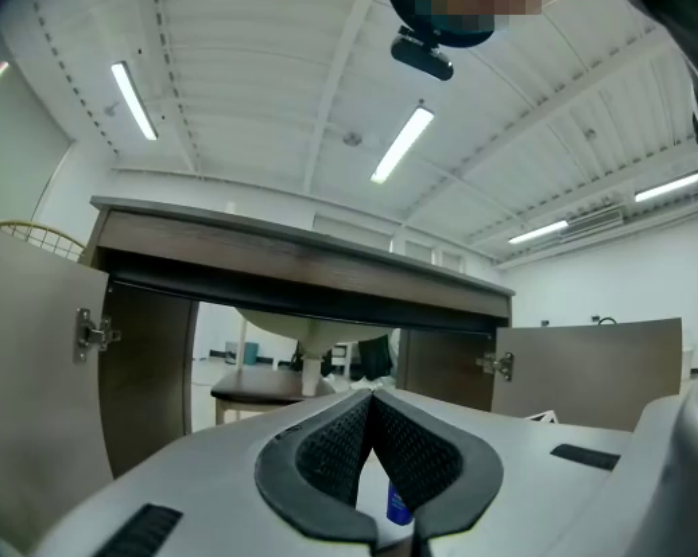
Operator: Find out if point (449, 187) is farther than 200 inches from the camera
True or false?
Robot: False.
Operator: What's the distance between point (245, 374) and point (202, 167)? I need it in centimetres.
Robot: Approx. 354.8 centimetres.
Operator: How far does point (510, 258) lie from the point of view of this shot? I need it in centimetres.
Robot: Approx. 406.1 centimetres.
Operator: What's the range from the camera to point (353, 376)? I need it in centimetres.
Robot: Approx. 235.1 centimetres.
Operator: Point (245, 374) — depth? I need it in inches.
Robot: Approx. 26.8 inches.
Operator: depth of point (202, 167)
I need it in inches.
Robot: Approx. 106.7 inches.
